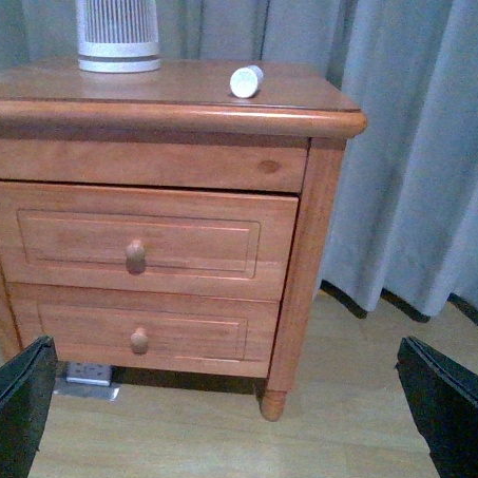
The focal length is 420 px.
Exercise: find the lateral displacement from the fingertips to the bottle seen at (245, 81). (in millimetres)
48 millimetres to the right

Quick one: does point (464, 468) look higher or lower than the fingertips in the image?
lower

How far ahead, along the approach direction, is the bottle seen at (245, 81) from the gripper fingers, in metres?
0.397 metres

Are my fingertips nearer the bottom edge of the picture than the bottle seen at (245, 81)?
yes

